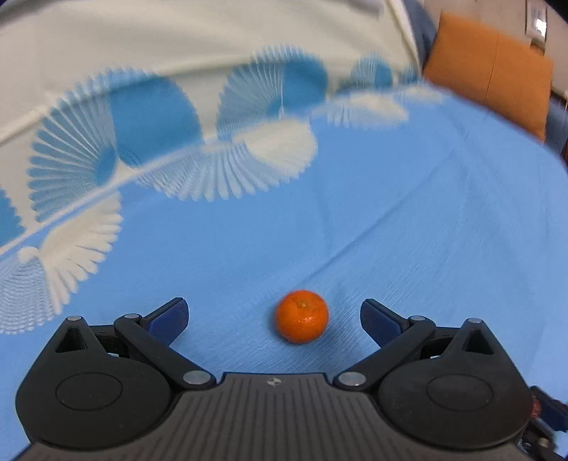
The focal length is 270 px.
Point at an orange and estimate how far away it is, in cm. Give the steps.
Pixel: (302, 314)
Endpoints: (287, 339), (316, 294)
Size in the image = √((316 − 287)² + (339 − 294)²) = 54 px
True size ≈ 3.5 cm
Distance from the camera = focal length × true size / size in the image = 270 × 3.5 / 54 = 17.5 cm
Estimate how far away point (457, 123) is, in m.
0.46
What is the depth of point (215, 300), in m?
0.20
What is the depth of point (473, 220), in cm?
25.0
